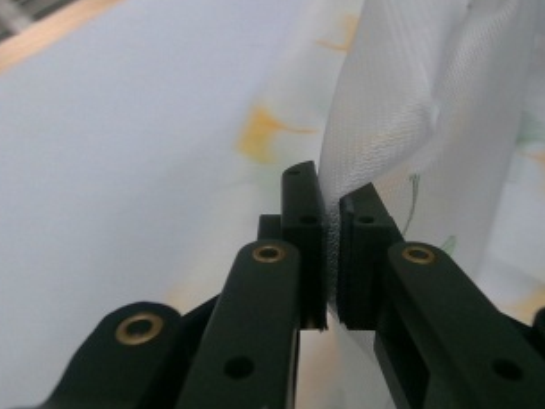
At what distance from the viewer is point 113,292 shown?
21.8 centimetres

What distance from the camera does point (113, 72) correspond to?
30.4 centimetres

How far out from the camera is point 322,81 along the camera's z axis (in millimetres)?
288

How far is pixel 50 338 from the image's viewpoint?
208 mm

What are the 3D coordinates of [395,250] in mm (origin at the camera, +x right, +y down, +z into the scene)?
(24, 9, 76)

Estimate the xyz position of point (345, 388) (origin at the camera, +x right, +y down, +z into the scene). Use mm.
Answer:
(36, 89, 185)

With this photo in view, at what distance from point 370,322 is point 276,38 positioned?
0.920 feet

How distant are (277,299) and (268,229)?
30mm

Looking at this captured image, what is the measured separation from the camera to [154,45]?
1.040 ft

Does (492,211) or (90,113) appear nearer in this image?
(492,211)

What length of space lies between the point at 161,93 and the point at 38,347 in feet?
0.59

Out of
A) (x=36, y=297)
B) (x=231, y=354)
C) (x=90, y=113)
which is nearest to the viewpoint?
(x=231, y=354)

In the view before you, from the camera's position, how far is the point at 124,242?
9.14 inches

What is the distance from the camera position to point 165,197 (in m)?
0.25

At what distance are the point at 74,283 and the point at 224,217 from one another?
9.0cm

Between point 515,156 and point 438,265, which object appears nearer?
point 438,265

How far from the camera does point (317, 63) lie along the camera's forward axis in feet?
0.98
